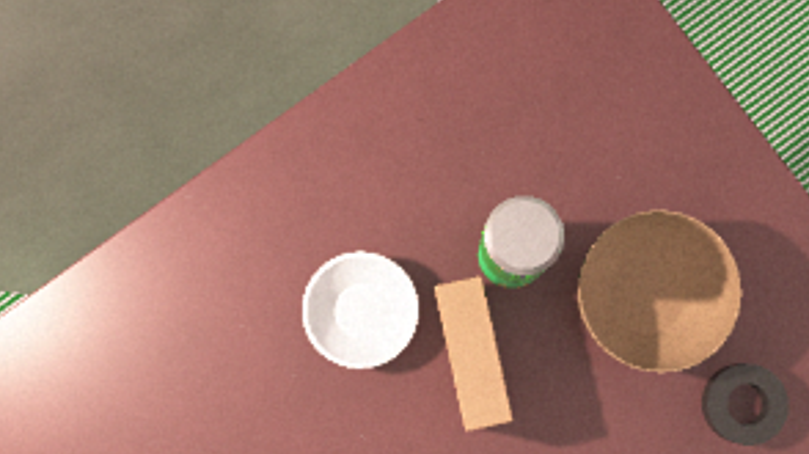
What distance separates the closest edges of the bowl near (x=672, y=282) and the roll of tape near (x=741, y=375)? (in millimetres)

Around 27 millimeters.

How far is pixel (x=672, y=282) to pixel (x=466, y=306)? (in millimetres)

Around 176 millimeters.

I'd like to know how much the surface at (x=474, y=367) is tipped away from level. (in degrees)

Around 0 degrees.

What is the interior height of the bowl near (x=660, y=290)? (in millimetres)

Around 50 millimeters.

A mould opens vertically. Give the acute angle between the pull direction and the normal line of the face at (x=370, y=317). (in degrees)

Around 1 degree.

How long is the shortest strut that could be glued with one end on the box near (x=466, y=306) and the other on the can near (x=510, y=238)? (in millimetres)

Around 7 millimeters.

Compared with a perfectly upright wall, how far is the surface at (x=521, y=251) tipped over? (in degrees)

Around 89 degrees.

